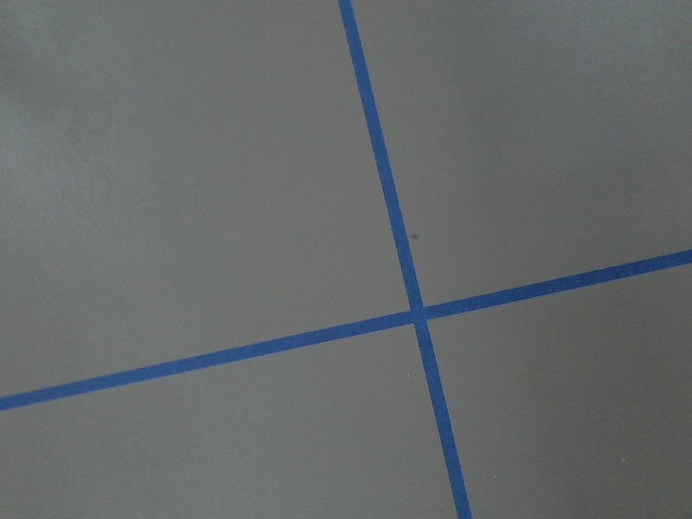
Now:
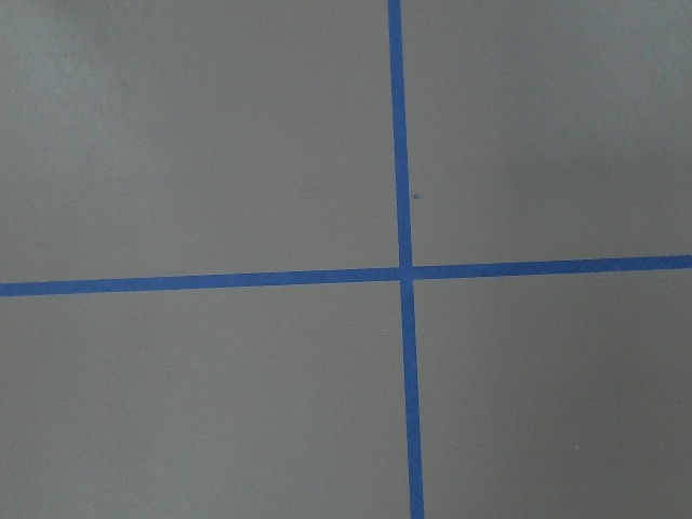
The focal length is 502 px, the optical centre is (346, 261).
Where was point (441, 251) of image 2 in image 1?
[449, 287]
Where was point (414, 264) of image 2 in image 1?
[425, 304]
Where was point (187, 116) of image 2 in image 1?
[175, 196]
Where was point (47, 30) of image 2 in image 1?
[22, 136]
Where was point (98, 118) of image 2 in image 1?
[88, 214]
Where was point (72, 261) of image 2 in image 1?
[87, 360]
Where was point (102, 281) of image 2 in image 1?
[119, 375]
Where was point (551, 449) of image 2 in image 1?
[595, 466]
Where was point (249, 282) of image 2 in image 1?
[264, 351]
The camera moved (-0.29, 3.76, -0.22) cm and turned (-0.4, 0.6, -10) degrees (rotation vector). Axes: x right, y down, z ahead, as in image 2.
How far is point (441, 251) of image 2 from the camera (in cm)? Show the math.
Match in image 1: (449, 287)
Lens distortion: small
Corrected for the turn = (449, 287) rotated by (0.4, -0.6, 10) degrees = (438, 300)
Disparity in y = 300 - 251 = 49 px
Pixels from centre = 300 - 261 = 39 px
Depth = (focal length * move down - pixels from centre * move ahead) / disparity = (502 * 3.76 - 39 * (-0.22)) / 49 = (1887.52 - (-8.58)) / 49 = 1896.1 / 49 = 38.7 cm
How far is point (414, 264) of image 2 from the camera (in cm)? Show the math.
Match in image 1: (425, 304)
Lens distortion: small
Corrected for the turn = (425, 304) rotated by (0.4, -0.6, 10) degrees = (411, 313)
Disparity in y = 313 - 264 = 49 px
Pixels from centre = 313 - 261 = 52 px
Depth = (focal length * move down - pixels from centre * move ahead) / disparity = (502 * 3.76 - 52 * (-0.22)) / 49 = (1887.52 - (-11.44)) / 49 = 1898.96 / 49 = 38.8 cm
